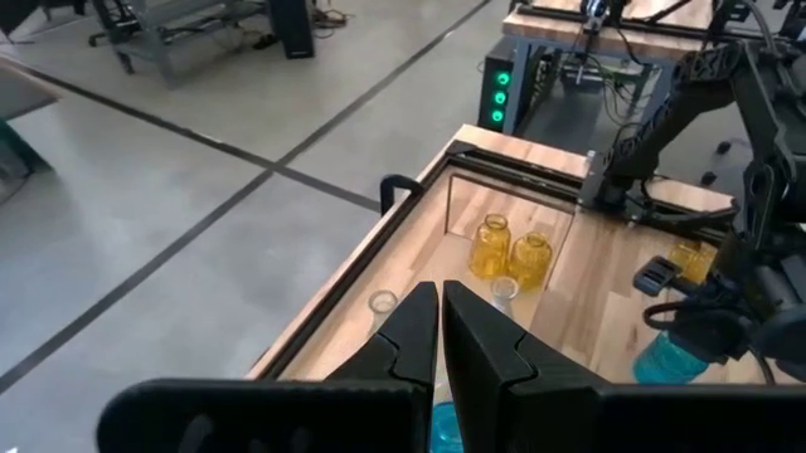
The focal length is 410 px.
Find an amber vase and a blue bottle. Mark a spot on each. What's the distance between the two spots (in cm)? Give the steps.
Amber vase: at (494, 237), depth ≈ 62.4 cm
Blue bottle: at (664, 365), depth ≈ 52.0 cm
Offset across the image ≈ 25.7 cm
Depth offset = 62.4 − 52.0 = 10.4 cm
Straight-line distance = √(offset across the image² + depth offset²) = √(25.7² + 10.4²) = 27.7 cm
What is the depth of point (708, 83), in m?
0.496
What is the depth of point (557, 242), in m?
0.802
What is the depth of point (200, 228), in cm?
206.0
